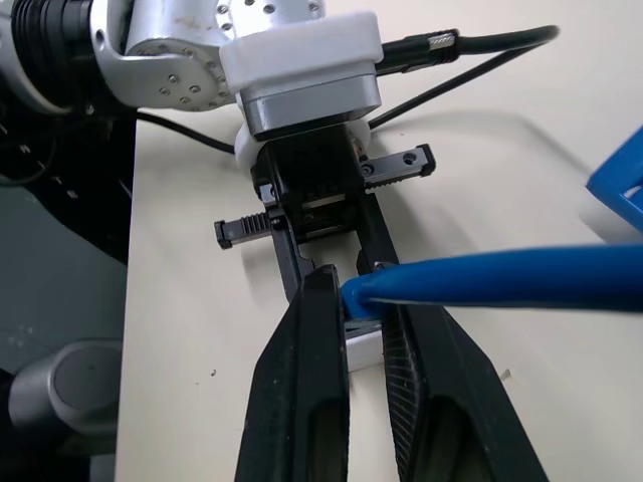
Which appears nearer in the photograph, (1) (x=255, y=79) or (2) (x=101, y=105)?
(1) (x=255, y=79)

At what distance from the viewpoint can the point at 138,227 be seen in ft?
0.81

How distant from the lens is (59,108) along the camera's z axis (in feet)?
0.67

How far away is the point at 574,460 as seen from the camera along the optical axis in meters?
0.14

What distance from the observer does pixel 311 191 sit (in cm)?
15.8

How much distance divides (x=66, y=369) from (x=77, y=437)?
0.174 ft

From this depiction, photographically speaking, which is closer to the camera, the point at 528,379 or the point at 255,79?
the point at 255,79

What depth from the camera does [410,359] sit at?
67mm

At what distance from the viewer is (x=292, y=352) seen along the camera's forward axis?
0.223ft

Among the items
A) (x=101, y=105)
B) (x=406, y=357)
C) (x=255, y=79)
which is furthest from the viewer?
(x=101, y=105)

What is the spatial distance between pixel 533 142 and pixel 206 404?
0.731 feet

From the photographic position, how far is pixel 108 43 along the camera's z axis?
0.17 m

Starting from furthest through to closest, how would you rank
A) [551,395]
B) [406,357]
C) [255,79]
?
[551,395] → [255,79] → [406,357]

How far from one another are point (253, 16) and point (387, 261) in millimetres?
108

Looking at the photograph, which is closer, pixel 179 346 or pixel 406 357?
pixel 406 357

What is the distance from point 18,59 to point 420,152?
19.2 centimetres

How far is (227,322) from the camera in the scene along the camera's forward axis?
196 mm

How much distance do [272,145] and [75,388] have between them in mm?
275

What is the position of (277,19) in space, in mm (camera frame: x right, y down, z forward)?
(-14, -81, 144)

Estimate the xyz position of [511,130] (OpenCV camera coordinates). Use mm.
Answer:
(116, -66, 234)

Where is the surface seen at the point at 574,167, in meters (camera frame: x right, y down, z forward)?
(0.139, -0.040, 0.212)

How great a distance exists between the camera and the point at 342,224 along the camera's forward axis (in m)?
0.19

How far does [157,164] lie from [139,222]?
5.0 cm
